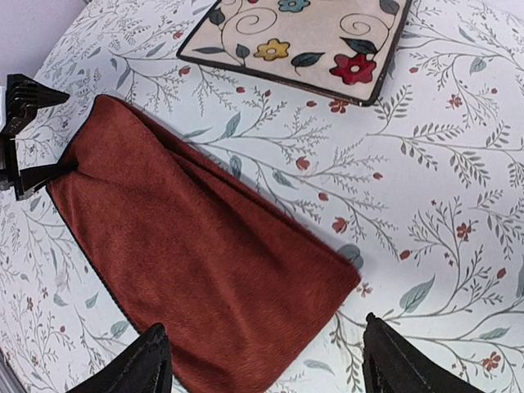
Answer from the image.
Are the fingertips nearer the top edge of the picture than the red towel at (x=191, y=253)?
no
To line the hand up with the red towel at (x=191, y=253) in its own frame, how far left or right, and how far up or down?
left by 5.6 cm, down by 4.3 cm
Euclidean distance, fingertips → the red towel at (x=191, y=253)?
12.8 cm
